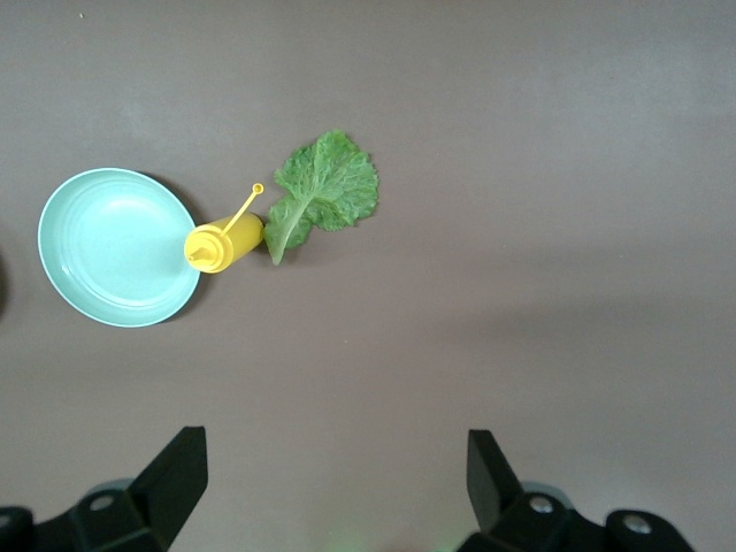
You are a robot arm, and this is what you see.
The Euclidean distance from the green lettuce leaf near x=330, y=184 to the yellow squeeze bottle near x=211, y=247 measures 17.7 cm.
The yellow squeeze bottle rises 15.6 cm from the table.
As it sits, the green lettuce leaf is 4.2 cm tall.
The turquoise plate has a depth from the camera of 56.0 cm.
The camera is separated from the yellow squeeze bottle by 41.8 cm.
